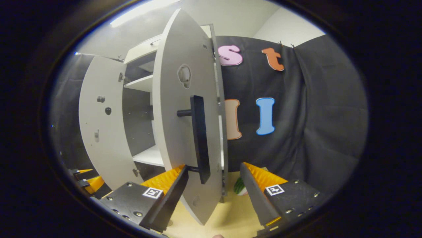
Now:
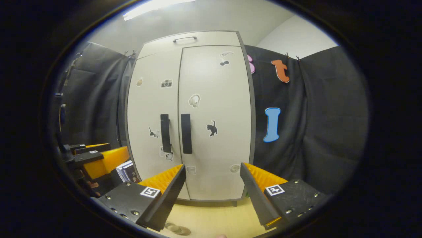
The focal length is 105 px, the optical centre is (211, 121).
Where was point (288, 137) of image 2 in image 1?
[285, 129]
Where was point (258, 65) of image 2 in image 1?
[247, 54]
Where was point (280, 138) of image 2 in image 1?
[276, 130]
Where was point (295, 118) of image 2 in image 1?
[292, 109]
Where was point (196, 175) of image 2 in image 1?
hidden
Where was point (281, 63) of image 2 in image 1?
[273, 51]
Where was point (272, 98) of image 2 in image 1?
[264, 87]
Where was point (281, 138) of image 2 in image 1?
[278, 131]
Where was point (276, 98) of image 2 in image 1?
[269, 88]
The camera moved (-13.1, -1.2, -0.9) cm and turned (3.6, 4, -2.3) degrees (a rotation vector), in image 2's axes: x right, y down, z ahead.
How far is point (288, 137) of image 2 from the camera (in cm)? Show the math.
In image 1: (285, 129)
Lens distortion: too large to triangulate
Estimated depth ≈ 73.1 cm
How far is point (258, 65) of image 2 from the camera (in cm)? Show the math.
In image 1: (247, 54)
Lens distortion: too large to triangulate
Estimated depth ≈ 67.2 cm
